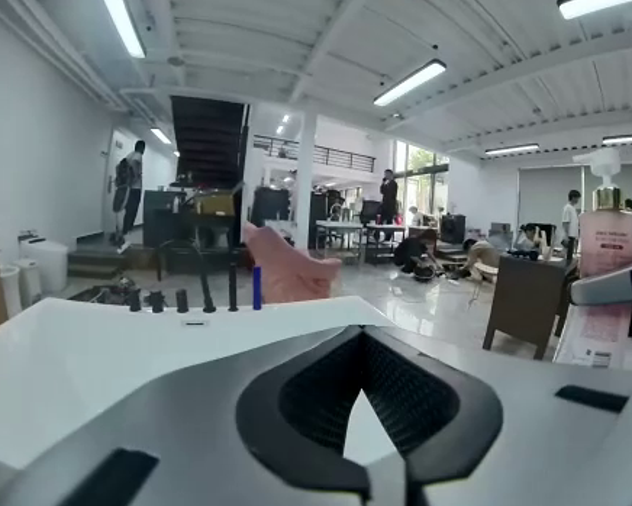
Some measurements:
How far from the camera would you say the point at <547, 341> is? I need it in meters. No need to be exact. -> 0.95 m
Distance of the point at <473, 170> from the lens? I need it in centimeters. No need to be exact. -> 469 cm
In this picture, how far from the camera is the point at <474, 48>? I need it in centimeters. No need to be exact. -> 131 cm
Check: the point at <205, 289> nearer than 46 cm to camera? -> no
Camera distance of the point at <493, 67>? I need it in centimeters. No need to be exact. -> 148 cm
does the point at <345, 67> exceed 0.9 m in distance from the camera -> yes
